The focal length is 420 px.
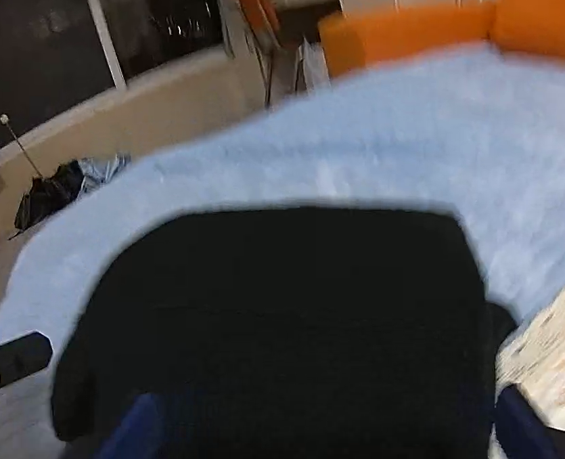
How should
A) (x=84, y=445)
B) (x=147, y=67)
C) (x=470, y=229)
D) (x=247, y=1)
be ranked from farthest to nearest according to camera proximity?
(x=147, y=67)
(x=247, y=1)
(x=470, y=229)
(x=84, y=445)

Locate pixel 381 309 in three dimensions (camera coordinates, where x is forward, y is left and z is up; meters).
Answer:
(0.208, -0.051, -0.042)

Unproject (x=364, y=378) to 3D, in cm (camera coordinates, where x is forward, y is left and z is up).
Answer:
(18.4, -3.8, -7.0)

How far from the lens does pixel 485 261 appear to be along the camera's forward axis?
29.6 centimetres

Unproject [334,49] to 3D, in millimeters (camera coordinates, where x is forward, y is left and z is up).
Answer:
(831, -104, 392)

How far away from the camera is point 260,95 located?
7.536 ft

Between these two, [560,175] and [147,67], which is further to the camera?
[147,67]

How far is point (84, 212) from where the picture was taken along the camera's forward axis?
562 millimetres

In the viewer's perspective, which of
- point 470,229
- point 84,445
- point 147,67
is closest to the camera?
point 84,445

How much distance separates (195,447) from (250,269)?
0.390 feet

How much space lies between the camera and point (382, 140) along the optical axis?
506 mm

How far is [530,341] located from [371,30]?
0.69 meters

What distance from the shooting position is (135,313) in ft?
0.86

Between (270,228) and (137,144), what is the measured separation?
2.12 metres

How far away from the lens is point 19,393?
0.30 meters

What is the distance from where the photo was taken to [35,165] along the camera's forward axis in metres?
1.94

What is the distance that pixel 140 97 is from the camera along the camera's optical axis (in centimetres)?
212.1

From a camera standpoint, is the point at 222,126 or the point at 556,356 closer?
the point at 556,356

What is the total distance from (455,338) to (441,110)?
46.4cm

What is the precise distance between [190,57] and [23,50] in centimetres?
100.5

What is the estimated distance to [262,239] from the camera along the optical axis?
29.0 centimetres

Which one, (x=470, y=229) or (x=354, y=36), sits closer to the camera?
(x=470, y=229)

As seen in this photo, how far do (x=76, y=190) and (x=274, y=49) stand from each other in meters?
1.22
